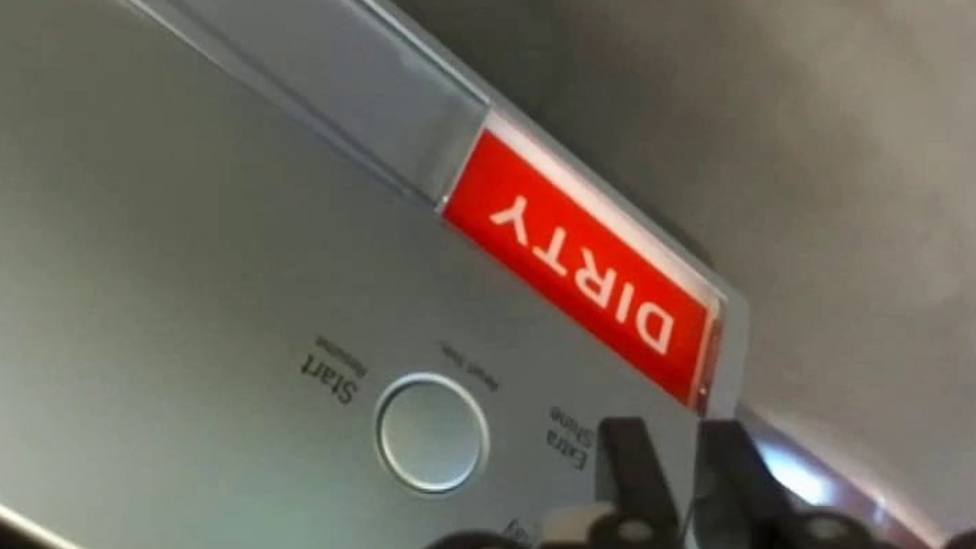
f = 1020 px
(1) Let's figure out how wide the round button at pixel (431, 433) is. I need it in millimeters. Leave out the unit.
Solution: 23
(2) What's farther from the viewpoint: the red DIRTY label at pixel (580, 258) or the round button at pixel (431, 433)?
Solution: red DIRTY label
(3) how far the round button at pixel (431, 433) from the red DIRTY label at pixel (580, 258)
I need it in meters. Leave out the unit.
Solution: 0.072
